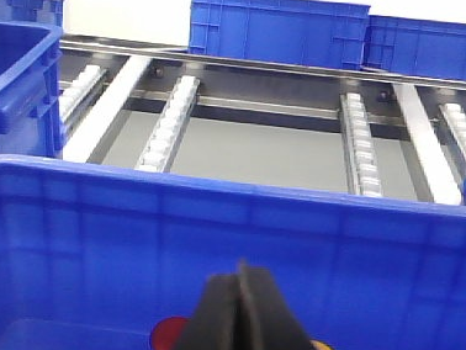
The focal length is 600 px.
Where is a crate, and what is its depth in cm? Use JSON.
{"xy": [232, 24], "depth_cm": 137.0}
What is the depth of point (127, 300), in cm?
50.5
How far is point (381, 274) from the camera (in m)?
0.47
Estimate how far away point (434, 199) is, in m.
0.70
